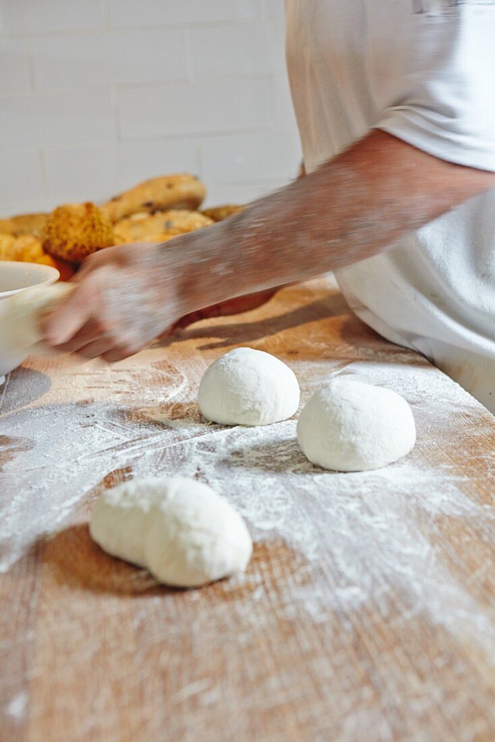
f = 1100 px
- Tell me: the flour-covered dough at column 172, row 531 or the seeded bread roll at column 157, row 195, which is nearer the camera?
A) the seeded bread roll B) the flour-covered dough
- B)
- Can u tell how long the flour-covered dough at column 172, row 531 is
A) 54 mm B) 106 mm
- B)
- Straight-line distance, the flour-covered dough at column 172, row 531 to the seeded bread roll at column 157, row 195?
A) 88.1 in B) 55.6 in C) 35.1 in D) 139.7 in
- C)
